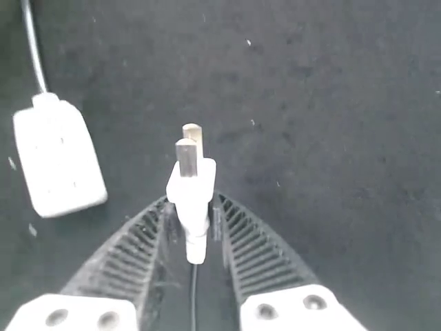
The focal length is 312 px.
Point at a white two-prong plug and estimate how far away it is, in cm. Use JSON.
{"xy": [191, 182], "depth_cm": 11.3}
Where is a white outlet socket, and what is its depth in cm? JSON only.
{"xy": [59, 162], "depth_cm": 15.0}
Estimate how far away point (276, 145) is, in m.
0.180
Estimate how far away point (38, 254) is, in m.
0.163
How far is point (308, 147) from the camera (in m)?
0.182
